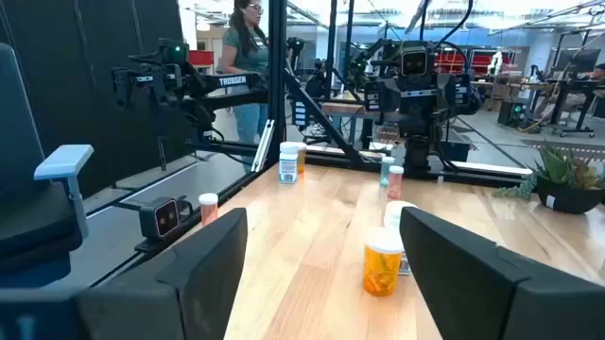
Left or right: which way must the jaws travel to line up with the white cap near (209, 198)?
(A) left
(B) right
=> A
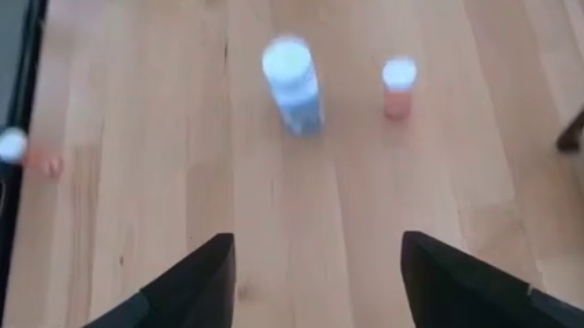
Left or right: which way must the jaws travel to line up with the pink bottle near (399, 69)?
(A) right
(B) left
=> A
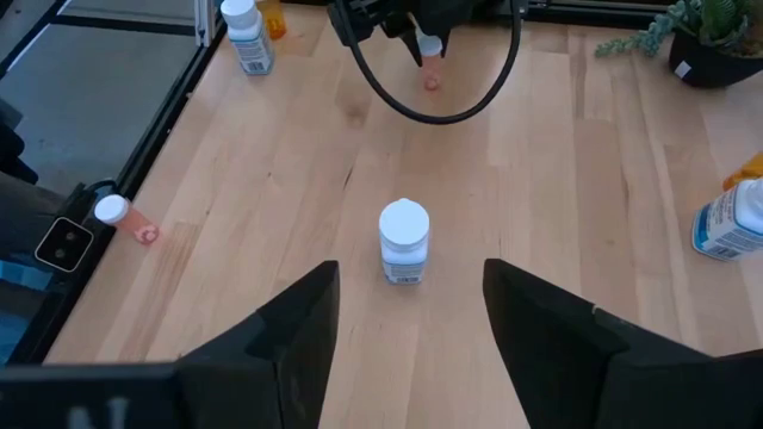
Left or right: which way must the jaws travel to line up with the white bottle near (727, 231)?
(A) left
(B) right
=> B
